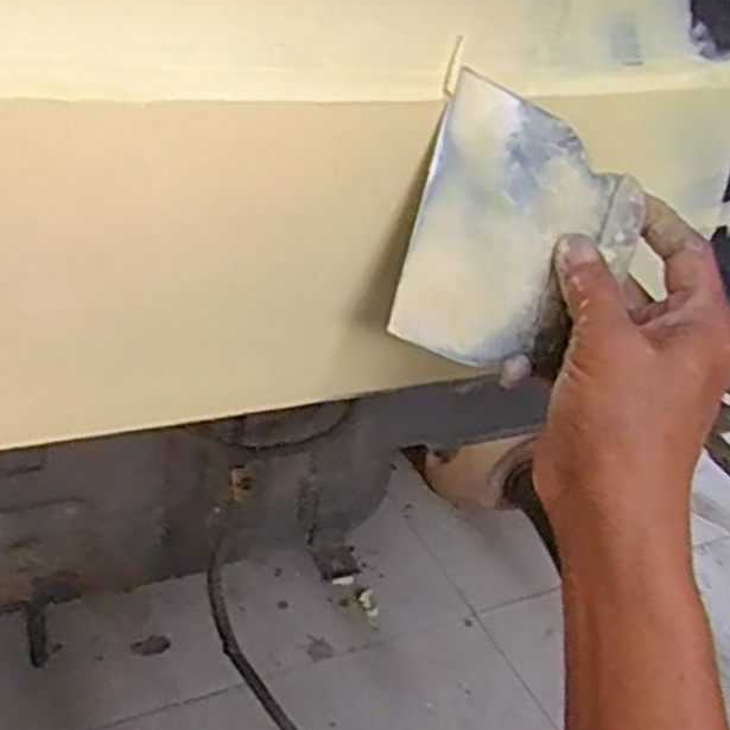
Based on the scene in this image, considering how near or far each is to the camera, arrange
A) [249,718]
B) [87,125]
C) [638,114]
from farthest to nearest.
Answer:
1. [249,718]
2. [638,114]
3. [87,125]

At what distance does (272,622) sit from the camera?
1.056 metres

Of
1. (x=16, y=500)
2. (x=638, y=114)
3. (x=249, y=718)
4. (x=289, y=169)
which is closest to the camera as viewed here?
(x=289, y=169)

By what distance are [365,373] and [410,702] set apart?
0.733 metres

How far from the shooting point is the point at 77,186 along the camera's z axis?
0.952 ft

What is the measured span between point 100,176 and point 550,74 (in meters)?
0.180

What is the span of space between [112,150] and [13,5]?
0.050 metres

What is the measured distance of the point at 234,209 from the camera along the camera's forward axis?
0.317 meters

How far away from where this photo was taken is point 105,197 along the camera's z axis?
0.969ft

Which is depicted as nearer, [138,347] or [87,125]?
[87,125]

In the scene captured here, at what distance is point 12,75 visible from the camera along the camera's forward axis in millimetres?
266

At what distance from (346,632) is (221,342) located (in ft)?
2.646

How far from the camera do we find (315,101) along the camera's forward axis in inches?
12.14

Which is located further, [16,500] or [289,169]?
[16,500]

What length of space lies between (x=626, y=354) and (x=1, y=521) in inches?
16.75

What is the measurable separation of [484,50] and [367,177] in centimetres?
6.7

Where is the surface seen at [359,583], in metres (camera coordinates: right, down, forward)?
(-0.007, 0.286, 1.139)

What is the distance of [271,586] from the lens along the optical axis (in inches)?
44.59

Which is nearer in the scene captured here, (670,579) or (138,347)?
(670,579)

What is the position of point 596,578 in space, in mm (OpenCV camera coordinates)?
(80, 74, 297)

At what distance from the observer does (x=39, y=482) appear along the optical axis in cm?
55.3

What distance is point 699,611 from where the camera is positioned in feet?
0.947

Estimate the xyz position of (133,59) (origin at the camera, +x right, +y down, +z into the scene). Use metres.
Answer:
(-0.074, -0.097, 0.278)
